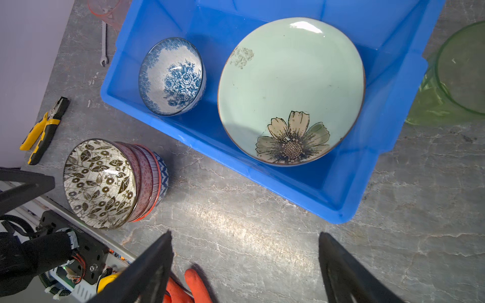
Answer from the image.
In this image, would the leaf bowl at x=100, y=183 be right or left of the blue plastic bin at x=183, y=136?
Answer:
left
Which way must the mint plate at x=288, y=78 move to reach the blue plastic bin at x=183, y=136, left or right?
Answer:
left
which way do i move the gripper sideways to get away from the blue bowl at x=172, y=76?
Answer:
right
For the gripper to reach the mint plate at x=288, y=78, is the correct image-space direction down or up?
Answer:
up
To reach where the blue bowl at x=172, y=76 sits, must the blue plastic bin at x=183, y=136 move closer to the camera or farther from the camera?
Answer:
farther
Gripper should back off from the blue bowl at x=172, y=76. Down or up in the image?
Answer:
down
